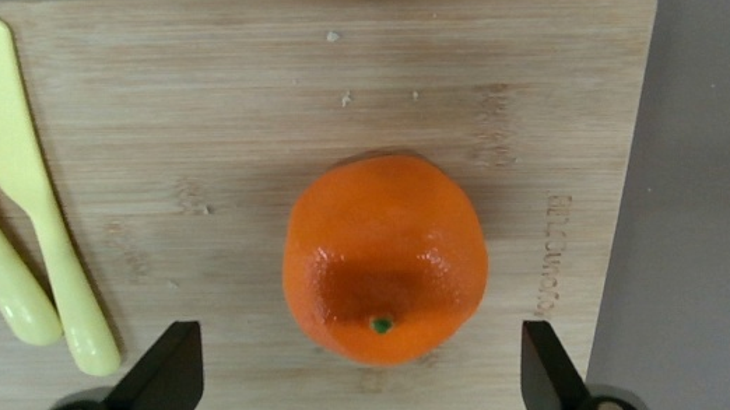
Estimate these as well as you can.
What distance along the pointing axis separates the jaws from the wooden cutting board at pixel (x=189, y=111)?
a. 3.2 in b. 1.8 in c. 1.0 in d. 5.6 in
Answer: b
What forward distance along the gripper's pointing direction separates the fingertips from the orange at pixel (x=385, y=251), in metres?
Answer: 0.008 m
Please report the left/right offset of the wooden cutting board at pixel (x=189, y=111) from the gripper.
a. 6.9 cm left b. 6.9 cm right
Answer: a
